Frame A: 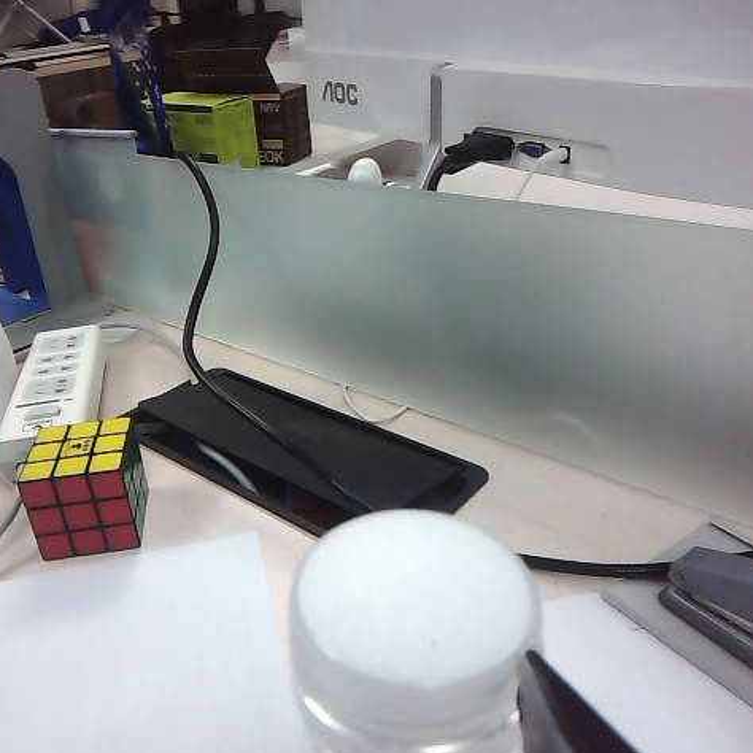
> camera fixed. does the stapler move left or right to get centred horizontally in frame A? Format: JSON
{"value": "left"}
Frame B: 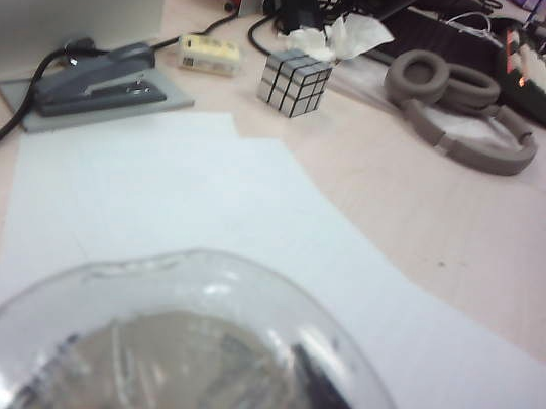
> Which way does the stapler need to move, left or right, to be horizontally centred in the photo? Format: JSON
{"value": "right"}
